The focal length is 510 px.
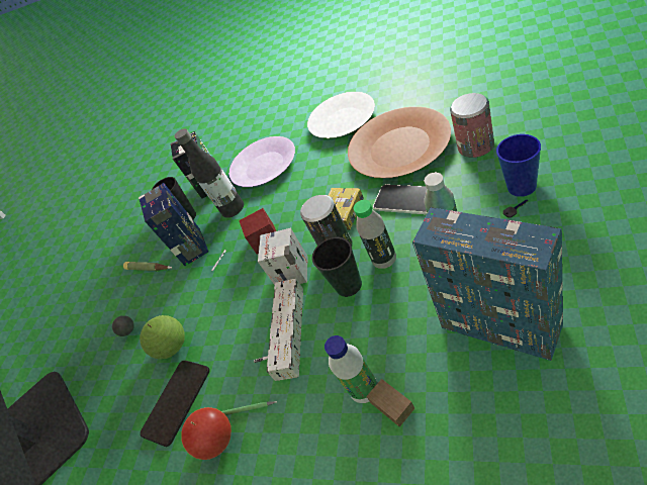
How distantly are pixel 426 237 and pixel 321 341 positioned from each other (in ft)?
1.048

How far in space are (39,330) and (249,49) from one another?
43.48 inches

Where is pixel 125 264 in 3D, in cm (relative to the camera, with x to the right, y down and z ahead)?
(-46.0, 5.1, 119.7)

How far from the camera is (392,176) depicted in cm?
106.8

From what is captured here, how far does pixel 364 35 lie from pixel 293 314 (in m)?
0.985

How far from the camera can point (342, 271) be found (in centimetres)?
87.2

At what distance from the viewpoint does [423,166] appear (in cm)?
105.6

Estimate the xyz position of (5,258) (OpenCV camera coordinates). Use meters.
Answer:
(-0.886, 0.044, 1.433)

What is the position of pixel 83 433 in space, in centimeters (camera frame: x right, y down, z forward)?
(-43.7, 34.9, 93.6)

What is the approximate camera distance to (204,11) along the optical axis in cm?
211.8

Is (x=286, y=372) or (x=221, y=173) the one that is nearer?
(x=286, y=372)

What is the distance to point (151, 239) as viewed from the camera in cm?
125.4

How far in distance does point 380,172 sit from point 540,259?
1.813 ft

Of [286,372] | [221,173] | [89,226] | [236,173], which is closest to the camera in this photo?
[286,372]

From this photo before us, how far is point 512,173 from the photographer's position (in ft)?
2.960

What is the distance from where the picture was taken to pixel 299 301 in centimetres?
95.2

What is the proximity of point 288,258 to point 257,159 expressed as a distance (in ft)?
1.490

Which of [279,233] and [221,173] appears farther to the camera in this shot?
[221,173]

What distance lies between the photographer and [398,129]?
3.898 ft

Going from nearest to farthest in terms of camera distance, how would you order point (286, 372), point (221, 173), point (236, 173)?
1. point (286, 372)
2. point (221, 173)
3. point (236, 173)

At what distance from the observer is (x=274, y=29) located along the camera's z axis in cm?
177.4

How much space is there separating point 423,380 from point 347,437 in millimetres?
143
